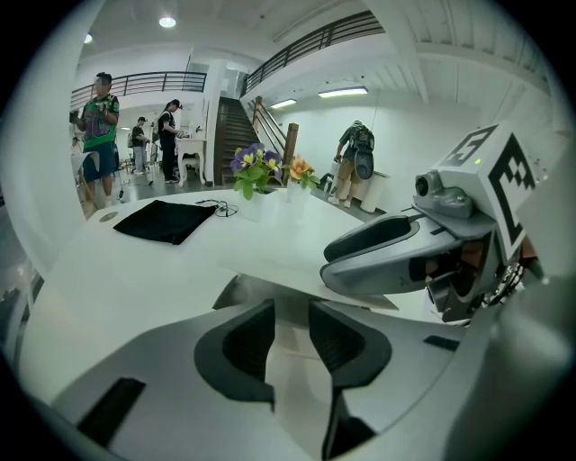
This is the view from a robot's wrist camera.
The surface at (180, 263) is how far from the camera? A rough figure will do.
Approx. 16 cm
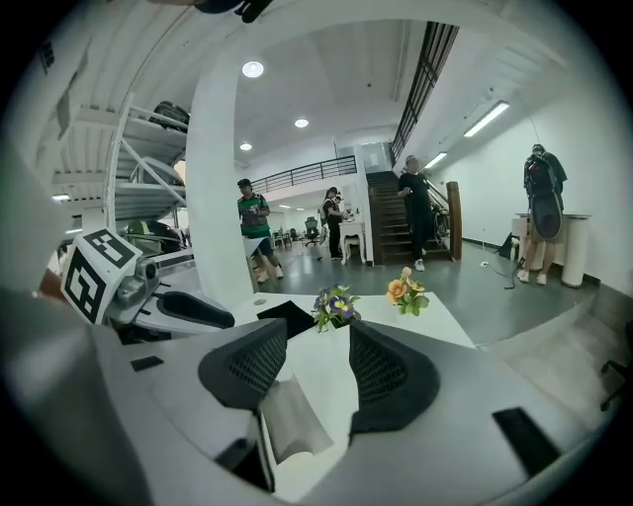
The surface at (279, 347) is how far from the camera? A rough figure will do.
Approx. 9 cm
